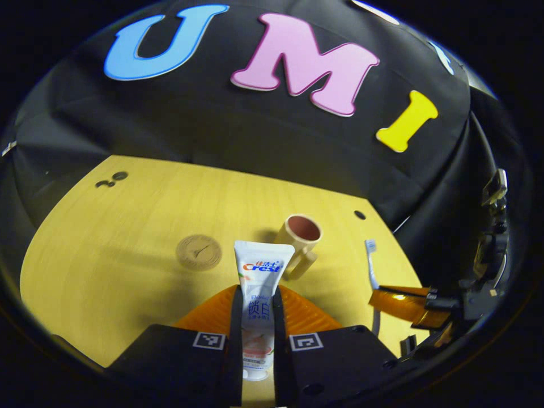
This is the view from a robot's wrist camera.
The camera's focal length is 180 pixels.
the spot at (247, 119) depth (from camera) = 0.443 m
the spot at (399, 174) or the spot at (236, 289) in front = the spot at (236, 289)
the spot at (338, 133) camera depth = 0.496 m
lens-to-spot at (338, 165) distance = 0.591 m
the spot at (145, 112) distance from the spot at (341, 311) = 0.738 m
the spot at (145, 112) distance to camera = 0.353 m
depth at the spot at (341, 311) = 0.296 m
